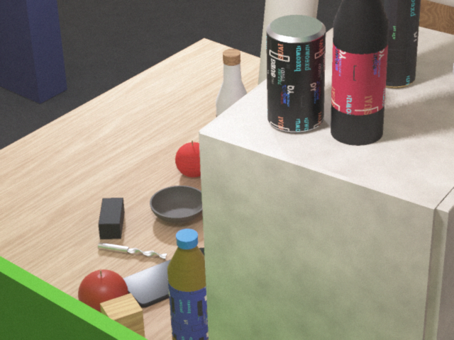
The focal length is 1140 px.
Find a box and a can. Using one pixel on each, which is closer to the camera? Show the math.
Box: pixel (111, 218), depth: about 186.9 cm
Can: pixel (296, 73), depth: about 126.1 cm
Compare the depths: 126.1 < 186.9
Closer: can
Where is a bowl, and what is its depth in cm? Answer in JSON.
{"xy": [176, 204], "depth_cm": 194.6}
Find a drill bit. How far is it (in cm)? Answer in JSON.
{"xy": [129, 250], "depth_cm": 183.4}
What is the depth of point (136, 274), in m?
1.781
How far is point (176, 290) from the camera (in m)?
1.583
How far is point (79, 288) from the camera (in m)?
1.687
